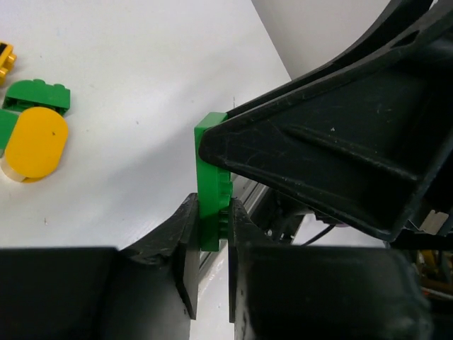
Query: Which edge of the yellow rounded brick near (35,146), left or right as the camera sees it, should a person grab to hold it at the end nearest the gripper?
Result: right
Query: Assuming the lens faces north, is the yellow rounded brick near (35,146) west or east of the green lego near (213,178)?
Result: west
